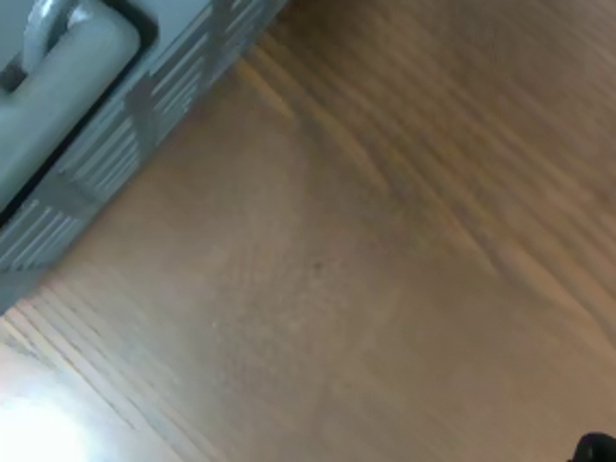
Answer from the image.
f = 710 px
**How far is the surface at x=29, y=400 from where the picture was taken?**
approximately 13.9 inches

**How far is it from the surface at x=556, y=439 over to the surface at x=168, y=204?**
approximately 9.5 inches

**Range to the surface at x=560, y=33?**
approximately 16.3 inches

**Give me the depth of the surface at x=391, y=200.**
approximately 15.4 inches

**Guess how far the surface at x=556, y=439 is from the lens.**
approximately 15.4 inches

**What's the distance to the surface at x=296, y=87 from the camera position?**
approximately 15.3 inches

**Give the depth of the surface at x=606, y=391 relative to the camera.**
approximately 15.7 inches

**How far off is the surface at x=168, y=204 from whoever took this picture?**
approximately 14.6 inches

